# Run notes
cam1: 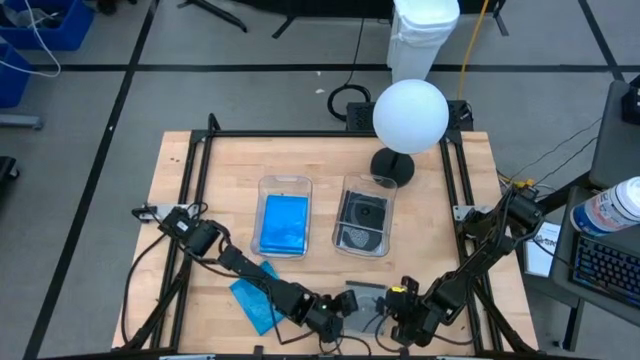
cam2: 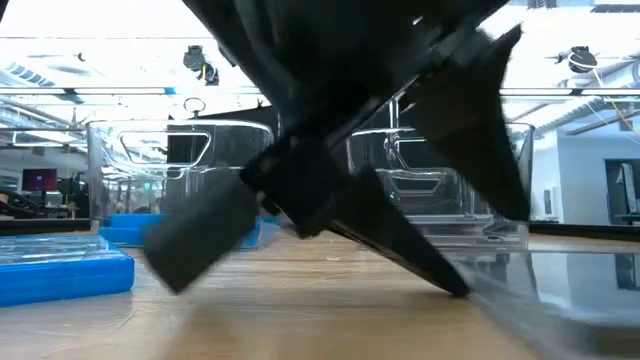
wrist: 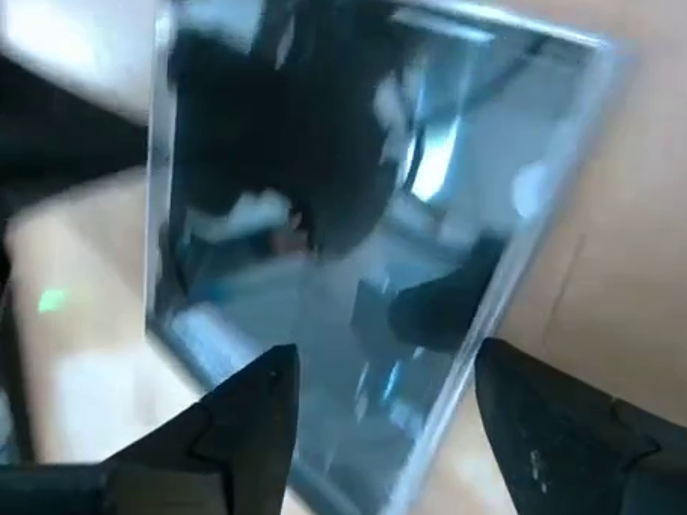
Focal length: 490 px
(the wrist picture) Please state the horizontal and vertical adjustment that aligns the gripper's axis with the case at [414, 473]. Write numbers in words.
Right: seven millimetres; down: twenty-seven millimetres

